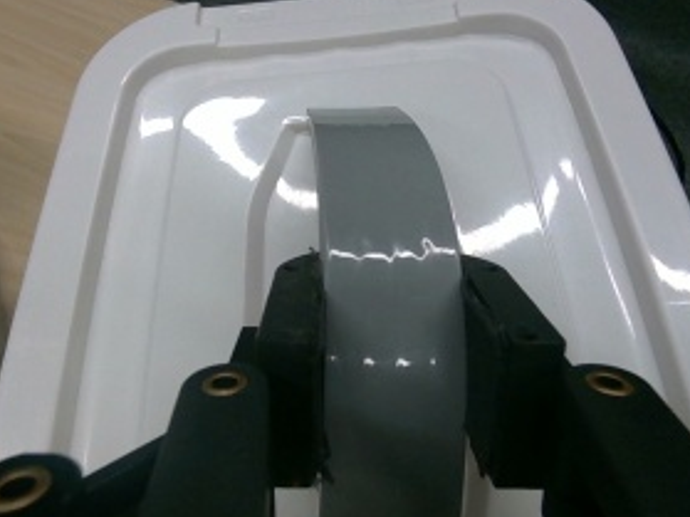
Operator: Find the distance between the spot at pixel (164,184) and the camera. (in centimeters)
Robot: Approximately 16.0 centimeters
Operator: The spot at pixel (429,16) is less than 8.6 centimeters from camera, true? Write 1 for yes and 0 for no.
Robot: 0
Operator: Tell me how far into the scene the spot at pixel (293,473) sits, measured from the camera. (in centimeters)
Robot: Approximately 7.4 centimeters
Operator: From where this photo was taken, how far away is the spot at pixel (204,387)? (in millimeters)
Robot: Approximately 66 millimeters
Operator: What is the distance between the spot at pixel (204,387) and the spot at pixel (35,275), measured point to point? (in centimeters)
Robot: Approximately 9.3 centimeters
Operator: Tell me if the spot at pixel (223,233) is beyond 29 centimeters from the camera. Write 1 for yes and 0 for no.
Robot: 0
